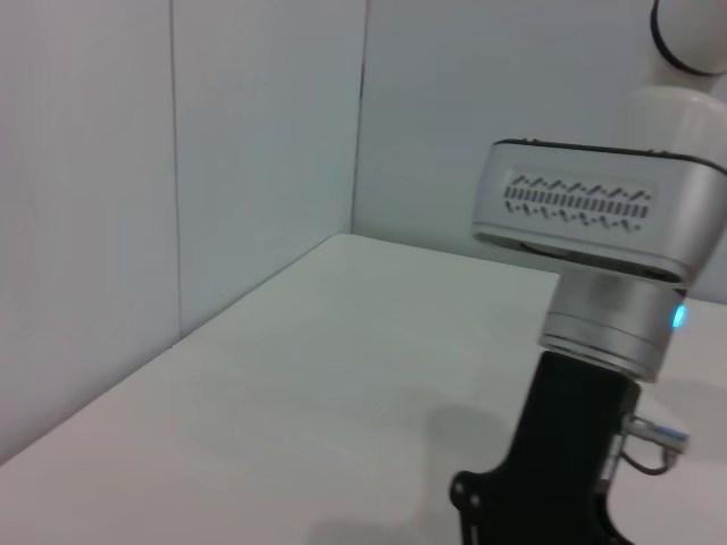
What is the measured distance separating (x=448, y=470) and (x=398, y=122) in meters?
0.55

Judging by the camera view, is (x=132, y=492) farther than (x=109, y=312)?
No

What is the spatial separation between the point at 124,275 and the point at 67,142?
126mm

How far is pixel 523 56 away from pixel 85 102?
0.56 meters

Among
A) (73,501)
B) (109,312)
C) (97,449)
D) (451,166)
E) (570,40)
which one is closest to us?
(73,501)

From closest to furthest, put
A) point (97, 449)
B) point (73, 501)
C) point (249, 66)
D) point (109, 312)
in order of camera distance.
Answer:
point (73, 501), point (97, 449), point (109, 312), point (249, 66)

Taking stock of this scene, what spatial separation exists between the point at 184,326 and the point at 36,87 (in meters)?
0.28

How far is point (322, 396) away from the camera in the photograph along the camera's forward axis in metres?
0.59

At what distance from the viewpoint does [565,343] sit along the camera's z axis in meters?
0.33

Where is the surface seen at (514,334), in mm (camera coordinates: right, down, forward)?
(165, 62, 727)

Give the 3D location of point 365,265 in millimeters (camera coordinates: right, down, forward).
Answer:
(11, -14, 876)

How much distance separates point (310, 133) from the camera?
0.82 metres

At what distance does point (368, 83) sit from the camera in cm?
92.6

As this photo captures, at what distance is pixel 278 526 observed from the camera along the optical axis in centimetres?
44.3

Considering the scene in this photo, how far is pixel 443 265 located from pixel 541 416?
1.884ft

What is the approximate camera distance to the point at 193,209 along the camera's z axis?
632 millimetres

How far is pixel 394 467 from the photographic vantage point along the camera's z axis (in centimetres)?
50.6

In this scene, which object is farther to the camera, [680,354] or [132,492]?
[680,354]

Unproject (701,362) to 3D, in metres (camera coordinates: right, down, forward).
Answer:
(0.346, 0.087, 0.702)

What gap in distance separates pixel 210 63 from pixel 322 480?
1.201 ft

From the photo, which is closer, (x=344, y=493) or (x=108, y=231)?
(x=344, y=493)

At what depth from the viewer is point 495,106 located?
0.88m

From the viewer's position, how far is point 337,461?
1.668ft
